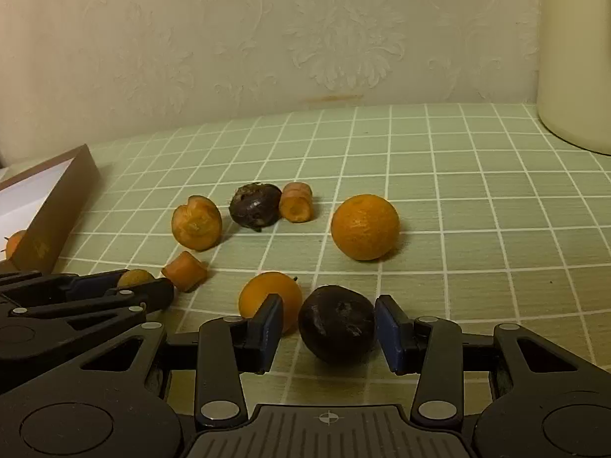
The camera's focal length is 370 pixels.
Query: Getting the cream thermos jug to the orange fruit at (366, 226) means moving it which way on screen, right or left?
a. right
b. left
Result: b.
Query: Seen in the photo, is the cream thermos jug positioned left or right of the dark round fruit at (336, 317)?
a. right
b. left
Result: a.
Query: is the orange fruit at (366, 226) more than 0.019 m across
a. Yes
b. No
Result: a.
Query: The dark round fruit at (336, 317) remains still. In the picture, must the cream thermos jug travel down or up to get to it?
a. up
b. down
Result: b.
